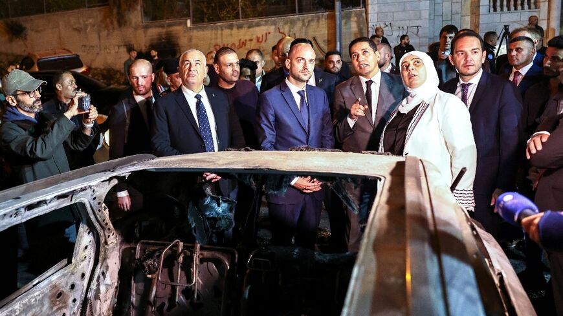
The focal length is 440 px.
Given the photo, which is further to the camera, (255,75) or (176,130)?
(255,75)

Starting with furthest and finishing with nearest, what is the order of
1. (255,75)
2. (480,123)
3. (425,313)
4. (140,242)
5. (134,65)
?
(255,75), (134,65), (480,123), (140,242), (425,313)

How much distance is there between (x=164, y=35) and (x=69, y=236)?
48.0 feet

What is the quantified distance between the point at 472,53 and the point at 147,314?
3.13 metres

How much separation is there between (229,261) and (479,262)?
1.57m

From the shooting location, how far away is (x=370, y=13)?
13914 millimetres

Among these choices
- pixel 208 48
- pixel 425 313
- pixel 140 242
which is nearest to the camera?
pixel 425 313

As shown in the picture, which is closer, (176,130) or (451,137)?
(451,137)

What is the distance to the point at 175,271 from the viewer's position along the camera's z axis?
2631 mm

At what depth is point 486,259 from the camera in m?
1.71

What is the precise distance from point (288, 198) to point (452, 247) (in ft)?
7.05

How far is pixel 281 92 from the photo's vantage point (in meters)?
3.80

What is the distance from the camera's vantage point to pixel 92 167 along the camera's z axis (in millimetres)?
2562

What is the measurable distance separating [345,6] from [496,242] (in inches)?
539

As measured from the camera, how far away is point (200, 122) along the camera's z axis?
392 cm

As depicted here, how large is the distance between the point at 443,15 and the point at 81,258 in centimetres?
1346

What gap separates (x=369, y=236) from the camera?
4.54 ft

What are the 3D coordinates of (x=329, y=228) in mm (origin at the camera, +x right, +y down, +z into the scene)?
(564, 837, 5273)

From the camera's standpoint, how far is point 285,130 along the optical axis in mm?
3752

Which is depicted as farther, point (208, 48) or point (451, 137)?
point (208, 48)

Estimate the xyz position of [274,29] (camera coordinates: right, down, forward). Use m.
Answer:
(-0.26, -4.51, 15.58)

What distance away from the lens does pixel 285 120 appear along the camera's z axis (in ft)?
12.2

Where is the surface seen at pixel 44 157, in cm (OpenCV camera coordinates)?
(-186, -1, 349)
